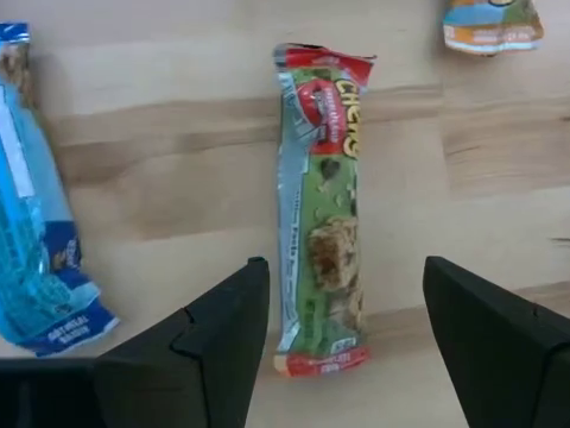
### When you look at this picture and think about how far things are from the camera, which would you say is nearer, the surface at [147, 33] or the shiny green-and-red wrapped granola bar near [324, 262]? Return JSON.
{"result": "shiny green-and-red wrapped granola bar near [324, 262]"}

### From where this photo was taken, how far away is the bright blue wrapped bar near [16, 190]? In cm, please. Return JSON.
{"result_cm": 14.7}

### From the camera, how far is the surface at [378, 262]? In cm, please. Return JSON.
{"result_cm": 16.6}

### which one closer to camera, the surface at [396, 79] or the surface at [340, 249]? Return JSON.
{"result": "surface at [340, 249]"}

